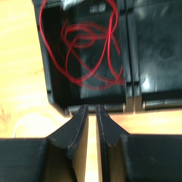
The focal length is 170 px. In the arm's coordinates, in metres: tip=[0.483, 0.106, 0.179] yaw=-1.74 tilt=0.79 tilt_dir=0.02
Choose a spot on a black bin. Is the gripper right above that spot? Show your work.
Black bin: pixel (128, 73)
Spot straight below the gripper: (108, 88)
Gap right in the image ≈ 0.033 m
Gap up in the image ≈ 0.028 m
Image right, in the arm's axes = (cos(yaw), sin(yaw)) = (cos(-1.74), sin(-1.74)) = (-0.168, -0.986)
Image up, in the arm's axes = (-sin(yaw), cos(yaw)) = (0.986, -0.168)
Move = gap right · image right + gap up · image up = 0.033 · (-0.168, -0.986) + 0.028 · (0.986, -0.168) = (0.022, -0.037) m
New position = tip + move = (0.483, 0.106) + (0.022, -0.037) = (0.505, 0.069) m
Length of the move = √(0.022² + (-0.037)²) = 0.043 m
Lined up (within 0.02 m)? 0.043 ≥ 0.02, so no
